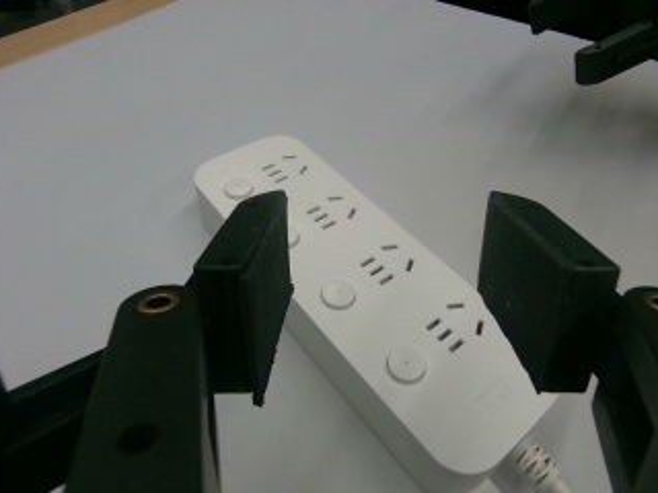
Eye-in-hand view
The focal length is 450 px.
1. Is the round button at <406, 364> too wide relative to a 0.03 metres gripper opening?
no
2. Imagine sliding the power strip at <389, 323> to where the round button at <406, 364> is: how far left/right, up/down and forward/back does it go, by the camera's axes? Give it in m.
right 0.005, down 0.013, back 0.014
